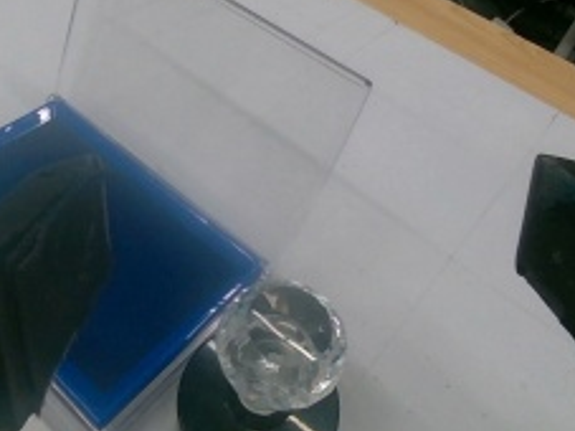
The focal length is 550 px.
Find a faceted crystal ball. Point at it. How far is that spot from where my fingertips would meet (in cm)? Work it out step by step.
Where the fingertips would meet: at (313, 212), depth ≈ 11.2 cm
Faceted crystal ball: at (279, 338), depth ≈ 14.0 cm
Forward = object depth - fingertip depth = 14.0 - 11.2 = 2.8 cm
Right of the fingertips ≈ -0.6 cm
Down from the fingertips ≈ 3.4 cm
Distance = √(forward² + right² + down²) = √(2.8² + (-0.6)² + 3.4²) = 4.4 cm
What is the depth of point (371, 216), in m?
0.262
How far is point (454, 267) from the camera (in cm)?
24.9
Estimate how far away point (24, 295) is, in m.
0.068
